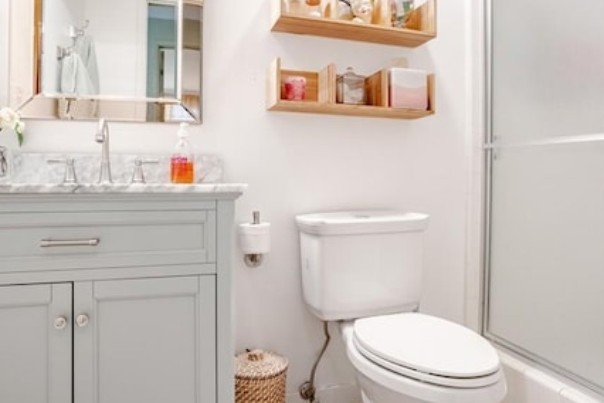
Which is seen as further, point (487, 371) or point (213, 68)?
point (213, 68)

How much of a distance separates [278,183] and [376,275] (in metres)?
0.49

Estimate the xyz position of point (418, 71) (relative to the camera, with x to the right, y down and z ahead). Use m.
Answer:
(0.44, -0.49, 1.67)

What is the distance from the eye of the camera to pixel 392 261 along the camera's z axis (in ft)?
5.19

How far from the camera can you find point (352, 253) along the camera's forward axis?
1538mm

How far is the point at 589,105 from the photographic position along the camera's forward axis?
1.46 meters

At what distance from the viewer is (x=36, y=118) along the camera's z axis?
1.48 meters

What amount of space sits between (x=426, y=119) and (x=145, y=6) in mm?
1175

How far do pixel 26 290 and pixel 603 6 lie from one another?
1.83 metres

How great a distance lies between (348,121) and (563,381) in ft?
3.91

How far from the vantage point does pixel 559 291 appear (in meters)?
1.61

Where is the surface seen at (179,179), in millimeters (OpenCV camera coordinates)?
(-390, -73, 1429)

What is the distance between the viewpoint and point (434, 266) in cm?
192

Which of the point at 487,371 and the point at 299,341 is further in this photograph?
the point at 299,341

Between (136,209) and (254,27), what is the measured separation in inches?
35.6

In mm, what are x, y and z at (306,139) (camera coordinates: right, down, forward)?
(19, -243, 1733)

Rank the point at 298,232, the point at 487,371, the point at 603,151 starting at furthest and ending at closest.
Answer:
the point at 298,232, the point at 603,151, the point at 487,371

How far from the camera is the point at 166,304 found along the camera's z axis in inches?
44.6

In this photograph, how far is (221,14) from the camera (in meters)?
1.63

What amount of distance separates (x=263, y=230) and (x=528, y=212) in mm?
1012

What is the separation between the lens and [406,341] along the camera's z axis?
1.24 metres

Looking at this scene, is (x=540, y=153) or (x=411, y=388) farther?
(x=540, y=153)

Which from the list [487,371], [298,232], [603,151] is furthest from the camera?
[298,232]
